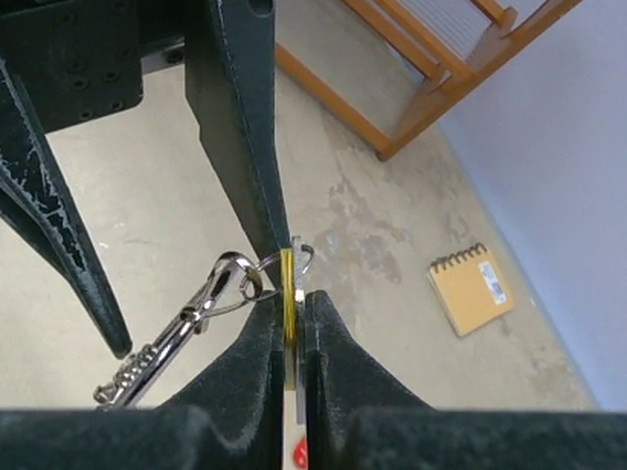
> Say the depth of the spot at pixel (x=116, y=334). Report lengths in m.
0.154 meters.
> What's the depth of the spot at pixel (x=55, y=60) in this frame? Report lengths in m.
0.166 meters.
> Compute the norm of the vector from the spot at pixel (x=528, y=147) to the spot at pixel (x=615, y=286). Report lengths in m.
0.192 meters.
